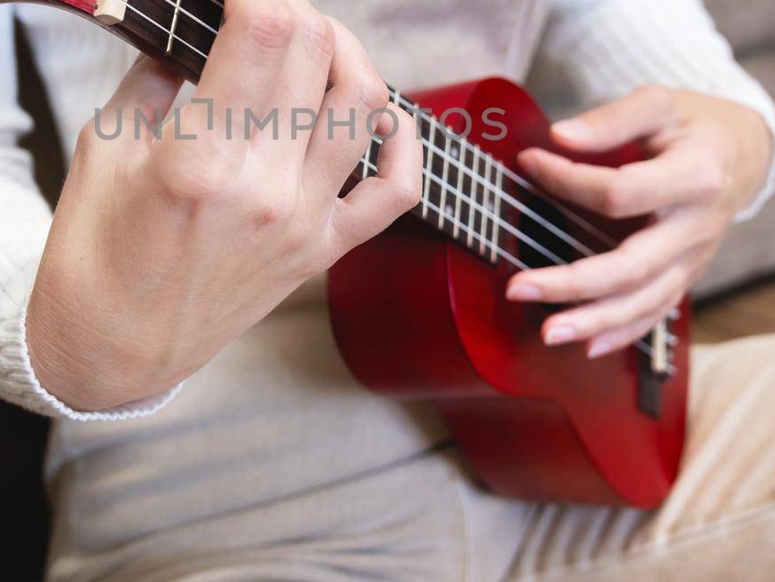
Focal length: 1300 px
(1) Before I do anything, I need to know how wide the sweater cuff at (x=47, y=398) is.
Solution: around 6.2 centimetres
